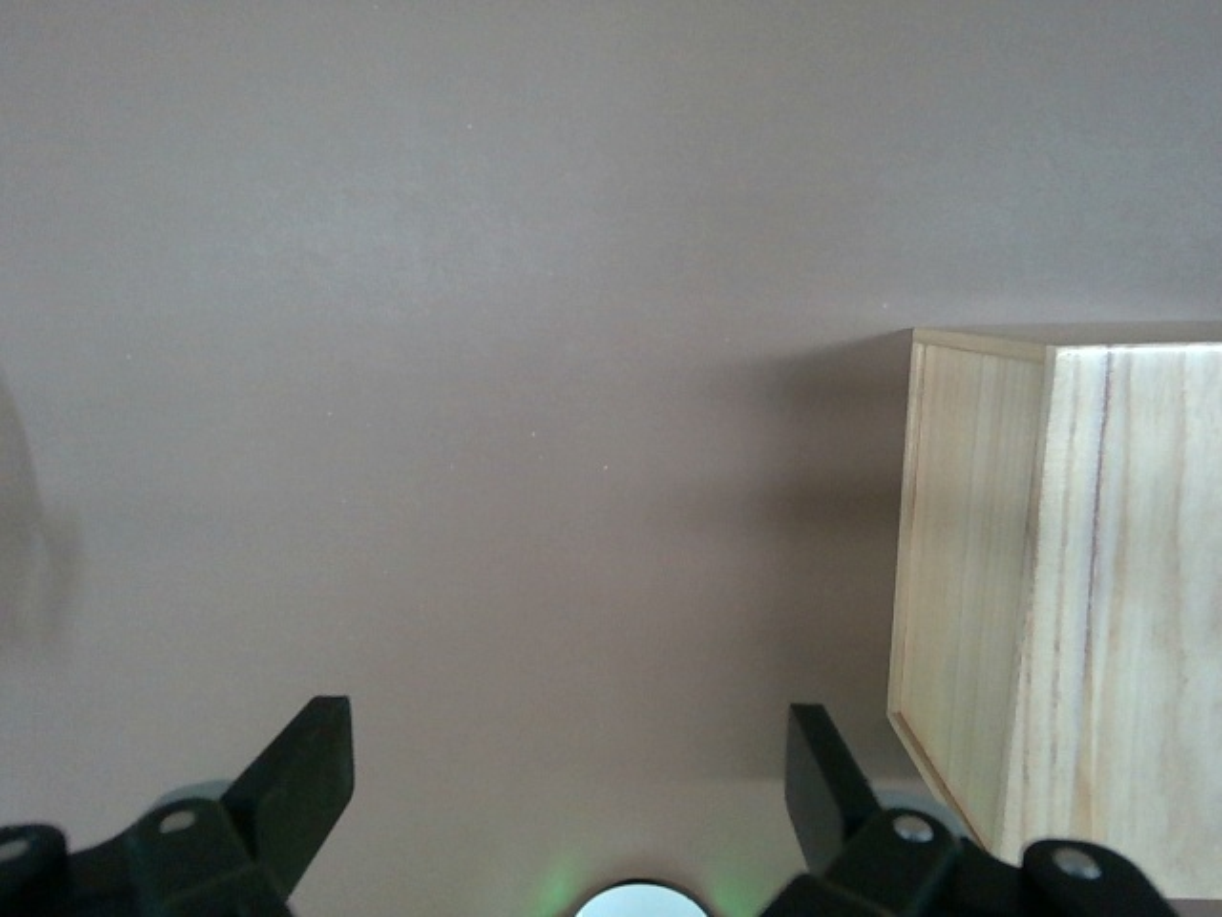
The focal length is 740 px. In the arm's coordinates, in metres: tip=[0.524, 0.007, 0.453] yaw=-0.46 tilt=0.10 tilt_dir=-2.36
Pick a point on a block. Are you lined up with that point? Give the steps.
Block: pixel (1054, 698)
Going straight down, the gripper lands at: (623, 439)
Error right in the image ≈ 0.254 m
Error up in the image ≈ -0.124 m
Image right, in the arm's axes = (cos(yaw), sin(yaw)) = (cos(-0.46), sin(-0.46)) = (0.896, -0.444)
Image up, in the arm's axes = (-sin(yaw), cos(yaw)) = (0.444, 0.896)
Move = error right × image right + error up × image up = 0.254 × (0.896, -0.444) + (-0.124) × (0.444, 0.896) = (0.173, -0.224) m
New position = tip + move = (0.524, 0.007) + (0.173, -0.224) = (0.697, -0.217) m
Length of the move = √(0.173² + (-0.224)²) = 0.283 m
Lined up (within 0.02 m)? 0.283 ≥ 0.02, so no
